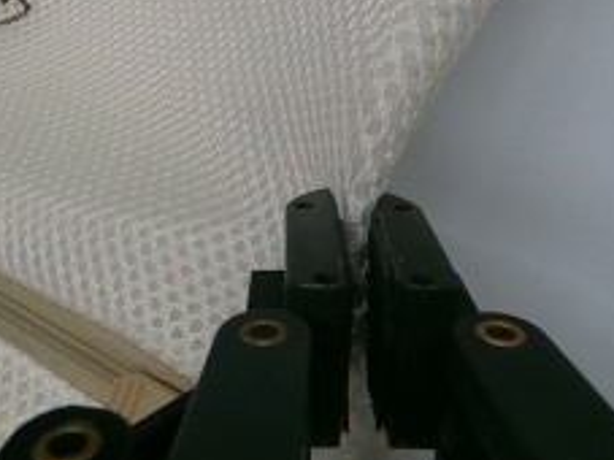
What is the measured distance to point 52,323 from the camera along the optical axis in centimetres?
13.2

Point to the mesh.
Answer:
(133, 98)

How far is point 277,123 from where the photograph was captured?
0.160m

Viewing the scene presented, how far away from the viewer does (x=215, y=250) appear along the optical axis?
0.127 meters

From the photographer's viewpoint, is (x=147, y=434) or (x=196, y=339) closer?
(x=147, y=434)

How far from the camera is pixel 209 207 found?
0.143 meters

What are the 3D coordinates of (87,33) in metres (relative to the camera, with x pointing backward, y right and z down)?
(-0.192, -0.073, -0.065)

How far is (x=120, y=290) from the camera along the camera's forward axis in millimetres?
128

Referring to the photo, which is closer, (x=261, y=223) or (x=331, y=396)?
(x=331, y=396)

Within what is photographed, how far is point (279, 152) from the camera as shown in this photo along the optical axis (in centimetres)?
15.2

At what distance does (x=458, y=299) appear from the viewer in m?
0.076

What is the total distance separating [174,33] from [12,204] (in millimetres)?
72

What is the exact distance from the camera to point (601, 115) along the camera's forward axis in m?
0.149

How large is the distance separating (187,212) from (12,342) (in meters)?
0.051

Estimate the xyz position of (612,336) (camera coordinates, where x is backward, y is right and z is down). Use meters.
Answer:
(-0.126, 0.065, 0.023)

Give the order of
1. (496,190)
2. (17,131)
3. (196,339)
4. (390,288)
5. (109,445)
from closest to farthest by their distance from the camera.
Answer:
(109,445), (390,288), (196,339), (496,190), (17,131)

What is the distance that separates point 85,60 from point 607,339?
0.553 feet

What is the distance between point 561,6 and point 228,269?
0.121 meters
